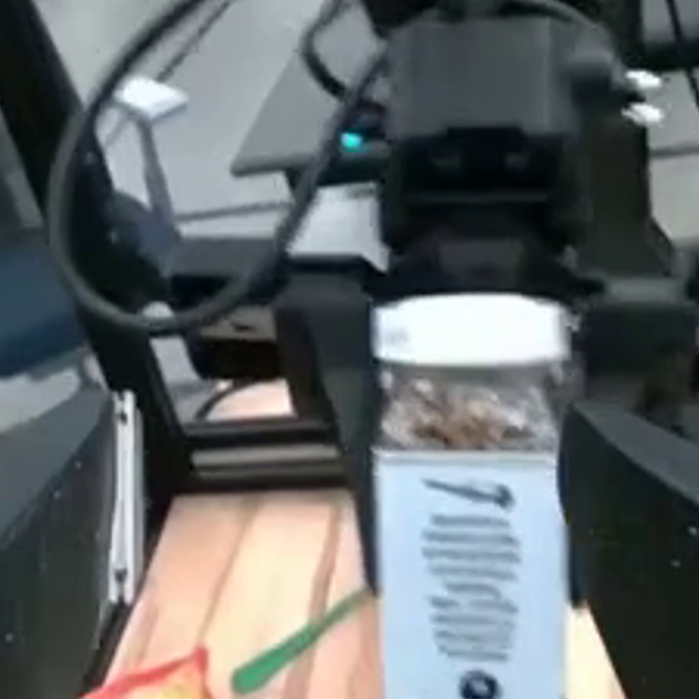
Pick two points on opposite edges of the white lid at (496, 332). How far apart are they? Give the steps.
Actual span ~ 4.4 cm
Opposite edges: (374, 332), (566, 332)
Span in pixels = 566 - 374 = 192 px
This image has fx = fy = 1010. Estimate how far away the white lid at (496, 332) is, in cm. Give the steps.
Depth = focal length * actual span / span in pixels = 1010 * 4.4 / 192 = 23.1 cm
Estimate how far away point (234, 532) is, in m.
0.767
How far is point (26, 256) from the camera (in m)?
2.146
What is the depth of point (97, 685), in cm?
67.3
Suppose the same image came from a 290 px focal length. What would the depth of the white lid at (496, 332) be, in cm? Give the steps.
Depth = focal length * actual span / span in pixels = 290 * 4.4 / 192 = 6.6 cm
